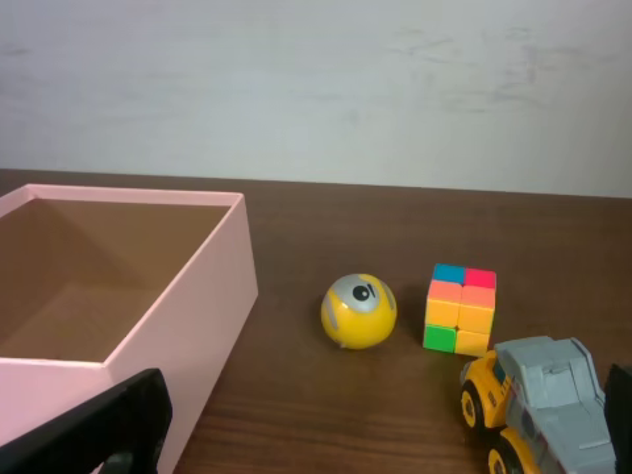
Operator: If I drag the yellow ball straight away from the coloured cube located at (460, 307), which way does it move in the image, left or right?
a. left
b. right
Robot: a
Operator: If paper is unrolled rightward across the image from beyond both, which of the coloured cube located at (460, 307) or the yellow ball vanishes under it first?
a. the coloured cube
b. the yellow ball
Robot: b
